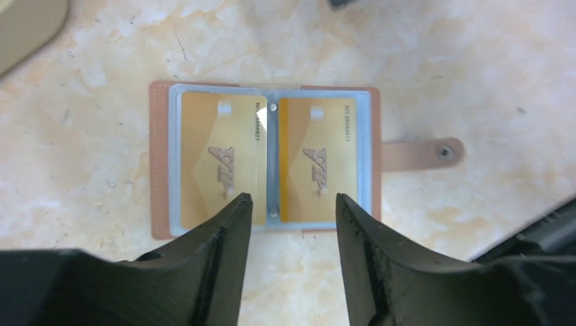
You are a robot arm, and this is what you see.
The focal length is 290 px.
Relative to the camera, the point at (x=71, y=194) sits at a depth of 19cm.
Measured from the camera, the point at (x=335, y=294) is 21cm away.
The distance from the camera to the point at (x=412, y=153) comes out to 22cm.
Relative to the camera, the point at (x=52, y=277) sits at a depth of 3cm.
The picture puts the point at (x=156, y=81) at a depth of 20cm.
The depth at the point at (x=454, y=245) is 23cm.
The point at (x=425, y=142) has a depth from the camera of 22cm.
